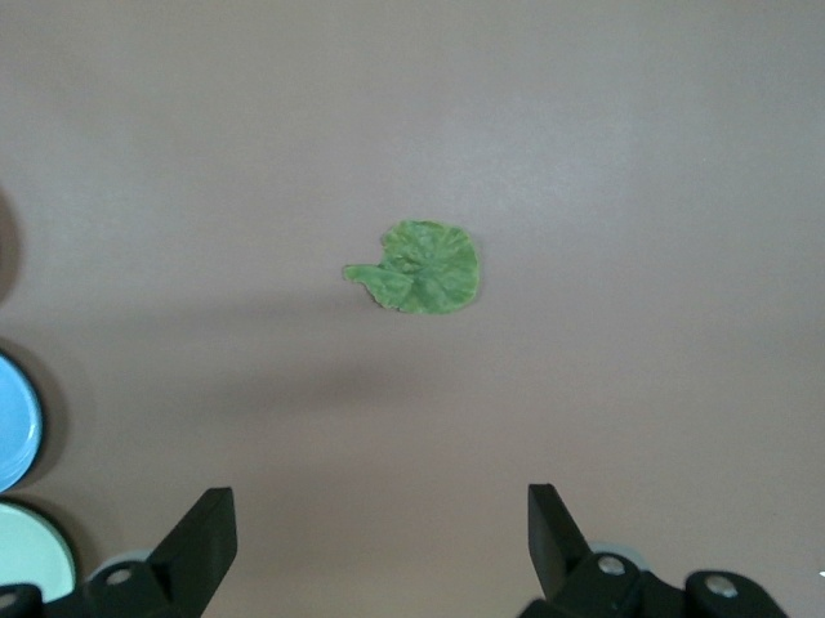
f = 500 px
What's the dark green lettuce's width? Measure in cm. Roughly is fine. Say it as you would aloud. ten centimetres
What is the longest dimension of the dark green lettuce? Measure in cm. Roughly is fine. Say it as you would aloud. fifteen centimetres
